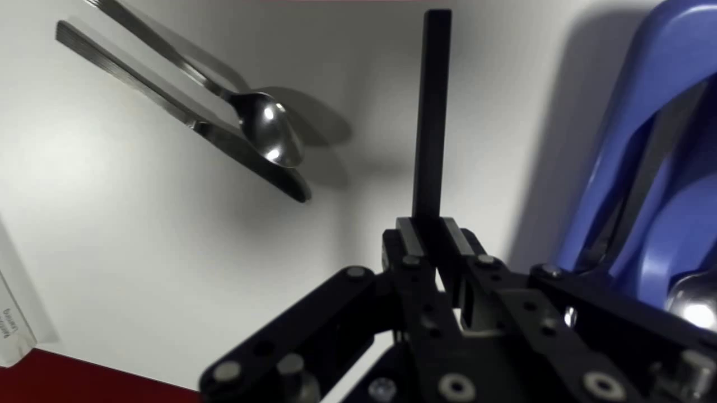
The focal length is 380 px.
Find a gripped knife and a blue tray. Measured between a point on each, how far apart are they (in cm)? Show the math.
Gripped knife: at (432, 115), depth ≈ 15.8 cm
Blue tray: at (653, 75), depth ≈ 17.2 cm
Offset in the image plane ≈ 10.4 cm
Depth offset = 17.2 − 15.8 = 1.4 cm
Total distance = √(offset in the image plane² + depth offset²) = √(10.4² + 1.4²) = 10.5 cm
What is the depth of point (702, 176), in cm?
22.1
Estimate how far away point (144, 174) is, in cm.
32.2
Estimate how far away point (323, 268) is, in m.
0.332
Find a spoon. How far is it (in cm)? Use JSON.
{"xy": [268, 129], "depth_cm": 25.7}
